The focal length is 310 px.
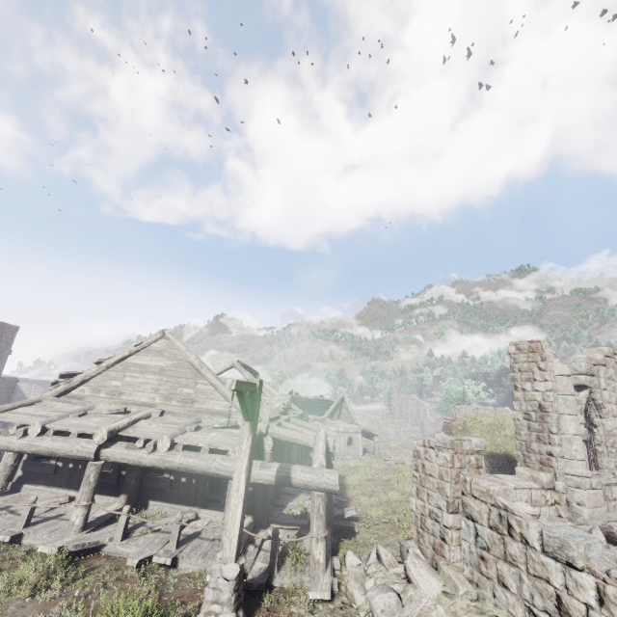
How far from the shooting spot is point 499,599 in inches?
251

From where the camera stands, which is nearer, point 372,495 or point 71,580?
point 71,580

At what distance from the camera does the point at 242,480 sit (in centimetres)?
654

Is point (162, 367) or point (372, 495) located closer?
point (162, 367)

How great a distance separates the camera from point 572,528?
6.04 meters

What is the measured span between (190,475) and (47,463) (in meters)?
5.24

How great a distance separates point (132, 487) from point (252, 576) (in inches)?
209

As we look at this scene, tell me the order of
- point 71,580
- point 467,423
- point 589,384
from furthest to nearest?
point 467,423, point 589,384, point 71,580

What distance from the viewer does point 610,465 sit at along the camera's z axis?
37.5ft

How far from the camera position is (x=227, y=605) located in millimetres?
5762

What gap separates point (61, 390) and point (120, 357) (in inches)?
103

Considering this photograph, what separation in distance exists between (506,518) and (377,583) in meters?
3.54

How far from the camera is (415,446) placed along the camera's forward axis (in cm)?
880

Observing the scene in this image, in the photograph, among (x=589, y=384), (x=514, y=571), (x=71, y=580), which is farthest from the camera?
(x=589, y=384)

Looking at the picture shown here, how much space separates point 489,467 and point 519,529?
36.3ft

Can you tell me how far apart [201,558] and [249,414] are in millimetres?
4583

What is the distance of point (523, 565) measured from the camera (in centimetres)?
614

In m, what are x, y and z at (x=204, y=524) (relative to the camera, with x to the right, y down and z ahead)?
(-3.29, 6.87, 9.79)

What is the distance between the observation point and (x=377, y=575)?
784 cm

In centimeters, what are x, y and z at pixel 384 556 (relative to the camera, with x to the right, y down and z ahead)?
(202, 662, 823)

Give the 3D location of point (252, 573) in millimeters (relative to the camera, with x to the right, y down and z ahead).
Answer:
(-1428, 6698, 7809)

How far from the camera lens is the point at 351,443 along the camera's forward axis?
3400 centimetres

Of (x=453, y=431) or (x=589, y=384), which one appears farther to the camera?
(x=453, y=431)
